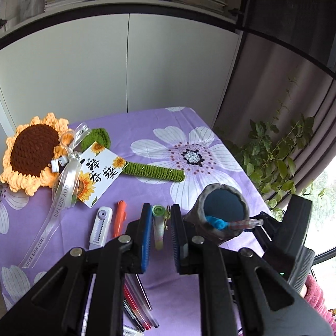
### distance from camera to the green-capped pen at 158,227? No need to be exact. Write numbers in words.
Twelve centimetres

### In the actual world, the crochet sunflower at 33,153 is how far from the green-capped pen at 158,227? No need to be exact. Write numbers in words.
Twenty-eight centimetres

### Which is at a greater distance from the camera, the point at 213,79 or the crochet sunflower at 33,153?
The point at 213,79

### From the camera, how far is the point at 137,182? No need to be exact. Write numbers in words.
Twenty-nine centimetres

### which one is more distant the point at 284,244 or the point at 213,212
The point at 213,212

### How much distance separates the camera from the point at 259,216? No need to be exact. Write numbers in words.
Twenty-one centimetres

